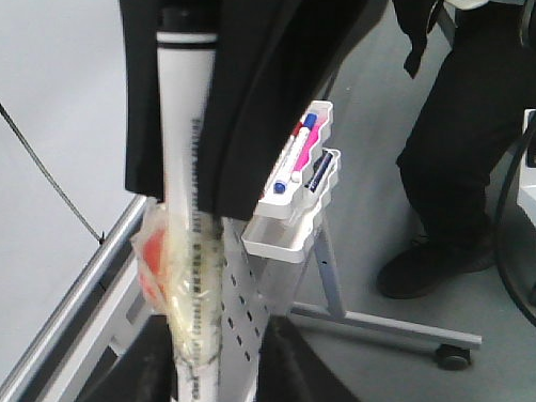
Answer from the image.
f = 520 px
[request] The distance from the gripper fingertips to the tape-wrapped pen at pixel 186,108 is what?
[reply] ~60 millimeters
